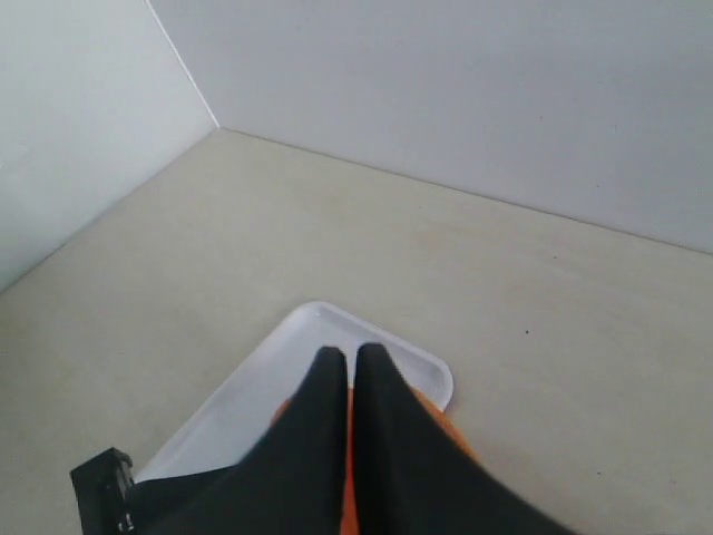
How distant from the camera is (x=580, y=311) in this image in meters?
0.43

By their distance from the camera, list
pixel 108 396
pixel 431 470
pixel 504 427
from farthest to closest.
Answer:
pixel 108 396
pixel 504 427
pixel 431 470

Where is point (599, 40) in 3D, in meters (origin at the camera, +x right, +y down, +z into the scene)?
(0.176, -0.145, 0.396)

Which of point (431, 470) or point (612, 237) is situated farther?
point (612, 237)

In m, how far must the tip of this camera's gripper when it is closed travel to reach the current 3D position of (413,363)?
0.32

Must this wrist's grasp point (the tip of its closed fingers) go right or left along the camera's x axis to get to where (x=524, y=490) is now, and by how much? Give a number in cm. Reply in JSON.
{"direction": "right", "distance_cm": 10.6}

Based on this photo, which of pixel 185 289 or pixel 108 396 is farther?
pixel 185 289

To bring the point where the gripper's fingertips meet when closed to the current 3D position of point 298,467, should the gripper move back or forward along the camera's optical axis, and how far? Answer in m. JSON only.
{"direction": "back", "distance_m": 0.047}

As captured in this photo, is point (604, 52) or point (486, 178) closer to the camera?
point (604, 52)

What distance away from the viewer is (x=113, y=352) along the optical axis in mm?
562

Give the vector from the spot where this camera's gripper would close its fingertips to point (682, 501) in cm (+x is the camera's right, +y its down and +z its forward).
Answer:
(18.7, 11.5, 19.4)

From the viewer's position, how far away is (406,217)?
1.844 feet

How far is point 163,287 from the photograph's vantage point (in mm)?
614

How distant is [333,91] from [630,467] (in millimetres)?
461

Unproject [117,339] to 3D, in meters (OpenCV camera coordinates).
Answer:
(-0.247, 0.100, 0.575)

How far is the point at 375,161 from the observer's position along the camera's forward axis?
659mm

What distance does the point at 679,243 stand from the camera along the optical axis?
452mm

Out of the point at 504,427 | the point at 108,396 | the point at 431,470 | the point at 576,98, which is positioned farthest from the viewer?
the point at 108,396

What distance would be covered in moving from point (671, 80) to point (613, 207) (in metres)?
0.13

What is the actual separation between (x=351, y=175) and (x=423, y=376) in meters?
0.30

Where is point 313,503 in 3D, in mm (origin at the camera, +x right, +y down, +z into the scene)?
(-5, 30, 64)

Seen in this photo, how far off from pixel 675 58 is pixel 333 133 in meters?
0.39

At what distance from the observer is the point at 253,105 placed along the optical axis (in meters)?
0.76

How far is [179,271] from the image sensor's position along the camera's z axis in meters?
0.62

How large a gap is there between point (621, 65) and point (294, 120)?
1.380ft

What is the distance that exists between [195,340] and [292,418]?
47.5 centimetres

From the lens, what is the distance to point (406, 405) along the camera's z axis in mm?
92
